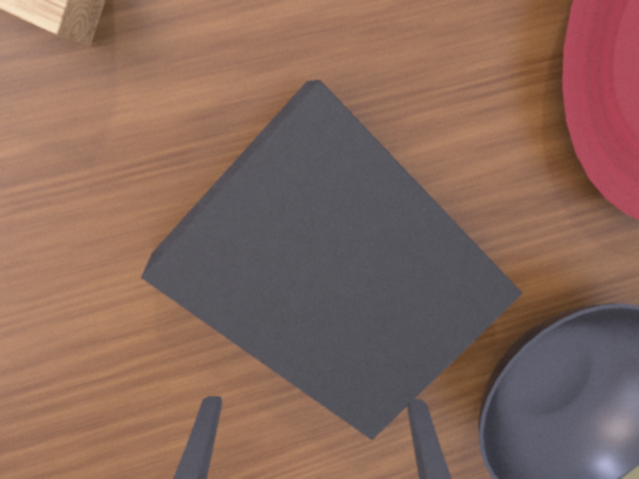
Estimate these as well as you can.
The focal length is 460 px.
The box at (x=331, y=264) sits 258 millimetres from the camera.
Relative to the camera, the bowl at (x=566, y=398) sits at a depth of 376 millimetres.
Between the surface at (x=48, y=343) and the surface at (x=180, y=16), the greater distance from the camera belongs to the surface at (x=48, y=343).
From the camera's viewpoint, the farther of the surface at (x=434, y=289) and the surface at (x=528, y=460) is the surface at (x=528, y=460).
